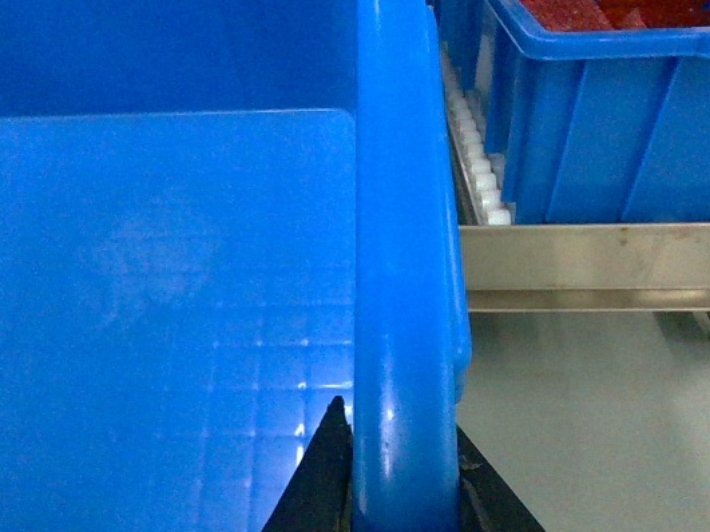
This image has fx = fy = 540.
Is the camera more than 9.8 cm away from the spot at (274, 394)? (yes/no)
yes
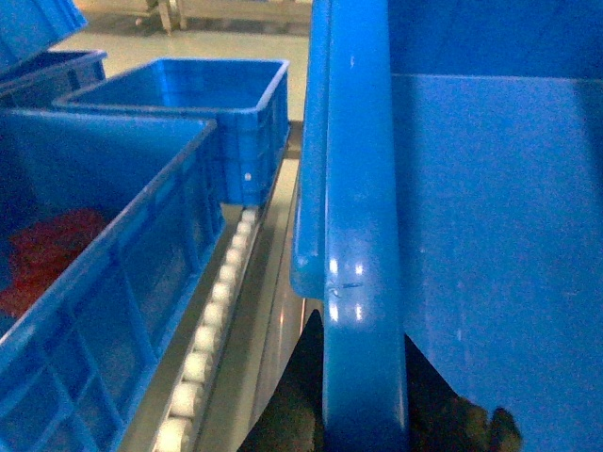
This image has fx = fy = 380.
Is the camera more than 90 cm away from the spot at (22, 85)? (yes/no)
no
